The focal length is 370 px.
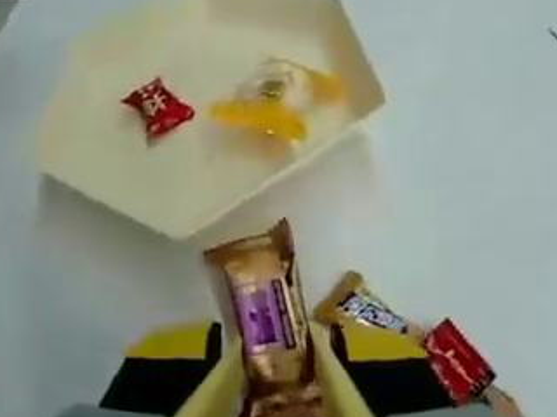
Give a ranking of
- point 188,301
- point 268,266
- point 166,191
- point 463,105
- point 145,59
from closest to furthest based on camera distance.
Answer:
point 268,266, point 188,301, point 166,191, point 463,105, point 145,59

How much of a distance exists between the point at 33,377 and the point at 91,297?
5.7 centimetres

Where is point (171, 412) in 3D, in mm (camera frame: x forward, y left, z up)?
(67, 22, -44)

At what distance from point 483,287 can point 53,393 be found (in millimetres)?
212

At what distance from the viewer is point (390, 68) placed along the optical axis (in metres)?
0.23

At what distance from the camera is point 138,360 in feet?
0.28

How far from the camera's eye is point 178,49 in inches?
9.94

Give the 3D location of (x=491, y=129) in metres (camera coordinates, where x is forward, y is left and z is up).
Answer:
(0.196, -0.132, 0.046)

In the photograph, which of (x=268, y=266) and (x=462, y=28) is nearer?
(x=268, y=266)

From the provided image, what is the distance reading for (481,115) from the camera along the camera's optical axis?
0.20 metres

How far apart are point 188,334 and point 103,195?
120 millimetres

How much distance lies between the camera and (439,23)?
25.5cm

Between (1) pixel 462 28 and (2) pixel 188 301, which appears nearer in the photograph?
(2) pixel 188 301

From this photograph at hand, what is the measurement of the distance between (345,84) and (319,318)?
13.3cm

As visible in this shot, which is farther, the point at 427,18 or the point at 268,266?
the point at 427,18

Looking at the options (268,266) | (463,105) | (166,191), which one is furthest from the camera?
(463,105)

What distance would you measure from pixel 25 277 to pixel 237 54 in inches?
7.95

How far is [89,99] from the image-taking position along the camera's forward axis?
8.71 inches

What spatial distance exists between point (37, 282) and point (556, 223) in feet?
0.94

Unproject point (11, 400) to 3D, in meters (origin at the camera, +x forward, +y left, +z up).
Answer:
(0.134, 0.138, -0.106)

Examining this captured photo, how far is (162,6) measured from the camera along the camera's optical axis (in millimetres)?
246

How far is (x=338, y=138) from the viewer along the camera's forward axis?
165 millimetres

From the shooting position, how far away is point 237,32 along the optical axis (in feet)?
0.84
